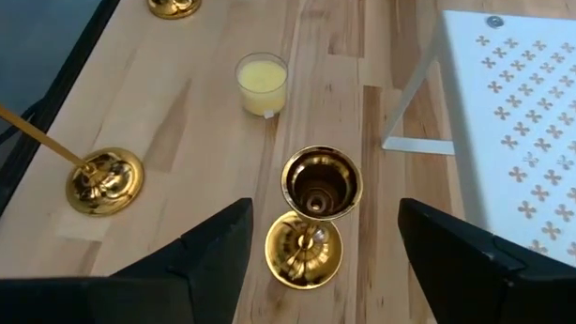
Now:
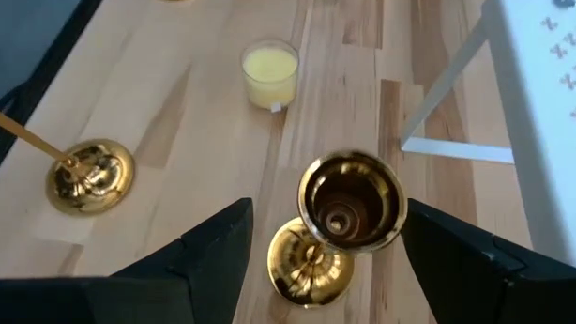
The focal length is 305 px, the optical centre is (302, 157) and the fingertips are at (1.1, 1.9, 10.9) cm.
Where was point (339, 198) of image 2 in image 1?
[316, 185]
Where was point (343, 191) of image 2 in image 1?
[319, 179]
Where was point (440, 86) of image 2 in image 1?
[408, 91]
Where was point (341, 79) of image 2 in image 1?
[328, 86]
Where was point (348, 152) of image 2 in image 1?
[318, 146]
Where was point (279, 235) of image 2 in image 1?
[274, 227]
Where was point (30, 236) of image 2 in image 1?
[53, 235]
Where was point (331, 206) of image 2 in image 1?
[310, 191]
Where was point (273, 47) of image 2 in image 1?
[264, 60]
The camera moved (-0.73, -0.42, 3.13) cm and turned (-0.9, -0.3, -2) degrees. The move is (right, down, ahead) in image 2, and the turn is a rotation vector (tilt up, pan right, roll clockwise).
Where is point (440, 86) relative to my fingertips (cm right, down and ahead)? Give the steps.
Same point in image 1: (408, 91)
Lens distortion: small
With the camera's turn undone = (408, 91) rotated by (0.9, 0.3, 2) degrees = (412, 90)
Disparity in x = 412 - 440 = -28 px
Pixels from centre = 412 - 302 = 110 px
Depth = (focal length × move right - pixels from centre × move ahead) / disparity = (305 × (-0.73) - 110 × 3.13) / (-28) = (-222.65 - 344.3) / (-28) = -566.95 / (-28) = 20.2 cm
Right of the camera = (x - centre x) × depth / focal length = (440 - 302) × 20.2 / 305 = 9.1 cm
Down from the camera = (y - centre y) × depth / focal length = (86 - 157) × 20.2 / 305 = -4.7 cm
From the fingertips = (right, down, depth) - fingertips = (9.1, -4.7, 20.2) - (1.1, 1.9, 10.9) = (8.0, -6.6, 9.3) cm
Between the fingers? no
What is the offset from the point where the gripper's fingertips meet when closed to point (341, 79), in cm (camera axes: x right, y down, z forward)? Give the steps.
Same point in image 1: (328, 86)
Lens distortion: small
With the camera's turn undone = (328, 86) rotated by (0.9, 0.3, 2) degrees = (332, 82)
Disparity in x = 332 - 341 = -9 px, too small to triangulate
Depth by eye ≈ 30.9 cm
Right of the camera = (x - centre x) × depth / focal length = (341 - 302) × 30.9 / 305 = 4.0 cm
Down from the camera = (y - centre y) × depth / focal length = (79 - 157) × 30.9 / 305 = -7.9 cm
From the fingertips = (right, down, depth) - fingertips = (4.0, -7.9, 30.9) - (1.1, 1.9, 10.9) = (2.9, -9.8, 20.0) cm
Between the fingers? no
